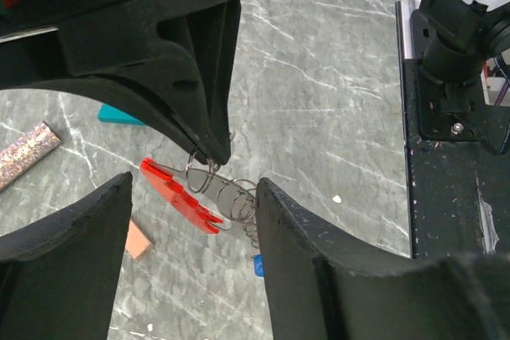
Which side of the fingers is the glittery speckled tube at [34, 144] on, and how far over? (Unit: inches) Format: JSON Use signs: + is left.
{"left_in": 9.0}
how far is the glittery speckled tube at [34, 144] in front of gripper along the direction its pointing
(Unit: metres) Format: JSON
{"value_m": 0.219}
